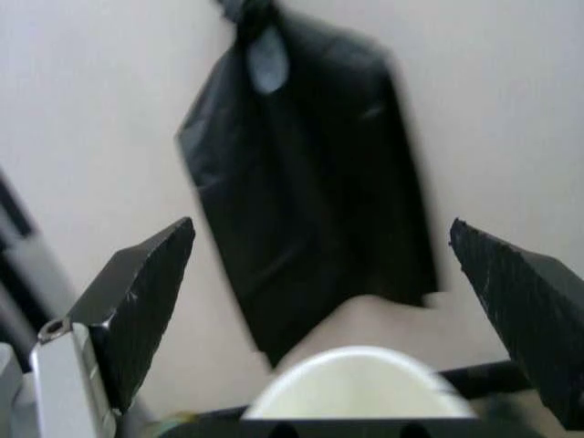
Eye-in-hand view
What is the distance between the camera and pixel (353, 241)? 45.3 centimetres
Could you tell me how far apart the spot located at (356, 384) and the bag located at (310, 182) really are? 21.0 centimetres
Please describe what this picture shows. A blurry, dark, bag-like item appears against a pale background between two black gripper fingers, with a white rounded object at the bottom of the view.
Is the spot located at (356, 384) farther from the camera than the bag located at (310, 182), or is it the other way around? The bag
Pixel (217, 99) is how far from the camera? 39.0 centimetres
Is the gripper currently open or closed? The gripper is open.
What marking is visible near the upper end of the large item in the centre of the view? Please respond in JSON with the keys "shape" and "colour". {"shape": "oval", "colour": "grey"}
